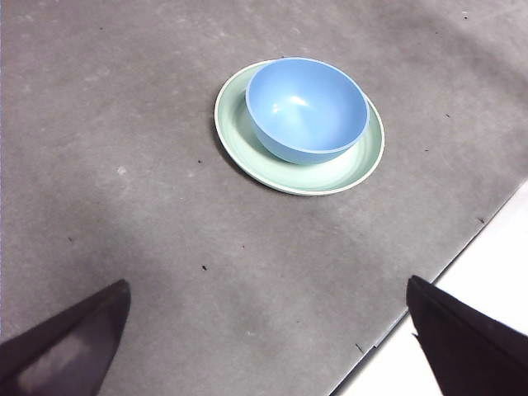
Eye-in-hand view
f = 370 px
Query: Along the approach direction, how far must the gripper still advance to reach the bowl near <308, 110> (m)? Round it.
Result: 0.36 meters.
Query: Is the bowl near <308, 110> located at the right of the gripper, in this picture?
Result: Yes.
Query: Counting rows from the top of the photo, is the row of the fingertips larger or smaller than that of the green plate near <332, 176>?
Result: Larger.
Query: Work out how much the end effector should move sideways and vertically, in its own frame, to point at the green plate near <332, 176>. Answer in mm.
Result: 70 millimeters to the right, 55 millimeters down.
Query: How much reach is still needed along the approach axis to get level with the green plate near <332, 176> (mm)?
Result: 301 millimeters.
